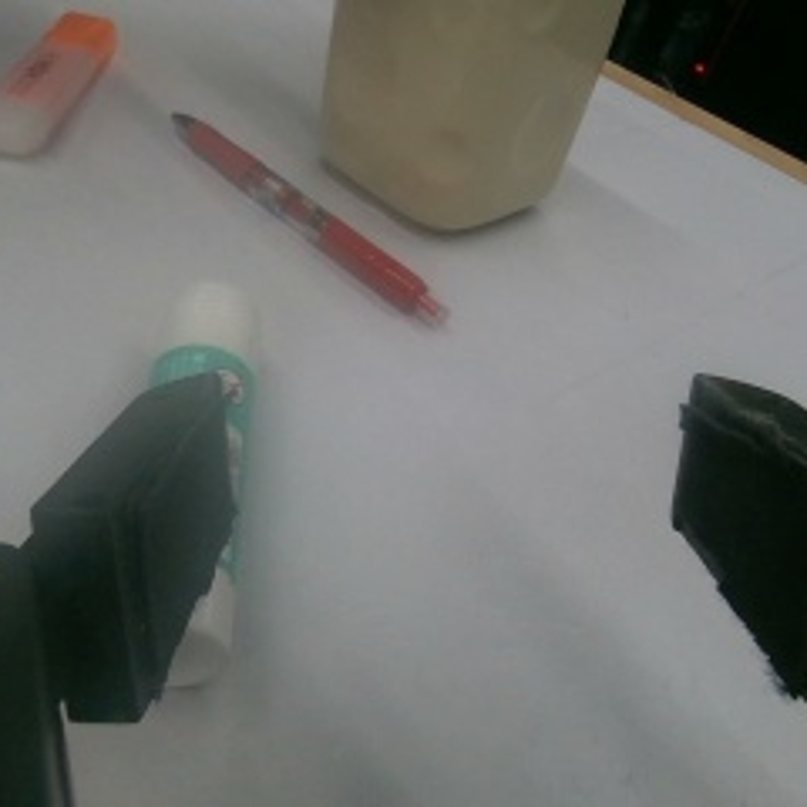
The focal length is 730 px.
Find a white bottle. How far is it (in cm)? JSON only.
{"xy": [462, 75], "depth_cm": 22.9}
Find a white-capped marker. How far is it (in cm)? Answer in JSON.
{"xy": [18, 116], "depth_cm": 25.1}
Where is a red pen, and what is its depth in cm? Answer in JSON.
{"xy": [358, 257], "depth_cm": 24.2}
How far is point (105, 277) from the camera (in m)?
0.219
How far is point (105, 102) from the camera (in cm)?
29.9
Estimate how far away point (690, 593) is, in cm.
17.8
